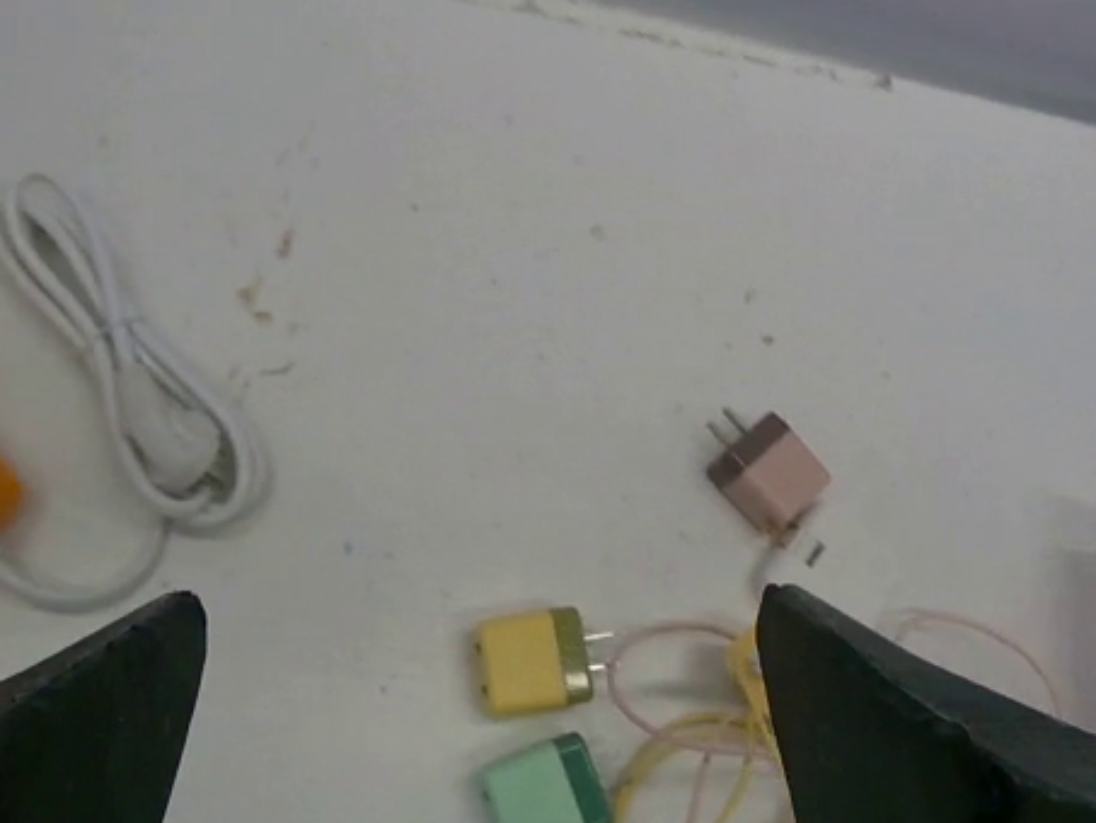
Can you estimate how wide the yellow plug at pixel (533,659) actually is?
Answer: Around 4.6 centimetres
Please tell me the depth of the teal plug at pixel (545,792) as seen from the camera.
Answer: Around 37.8 centimetres
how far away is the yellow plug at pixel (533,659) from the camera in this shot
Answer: Around 39.5 centimetres
